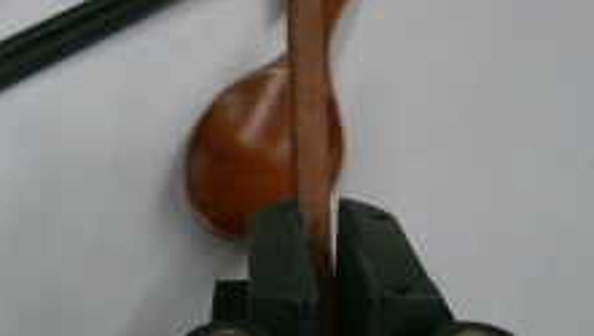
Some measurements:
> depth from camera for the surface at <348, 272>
89 millimetres.
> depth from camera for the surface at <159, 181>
165 millimetres.
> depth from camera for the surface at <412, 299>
76 millimetres.
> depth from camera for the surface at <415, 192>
177 millimetres.
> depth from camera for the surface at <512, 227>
176 millimetres.
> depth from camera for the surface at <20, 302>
140 millimetres.
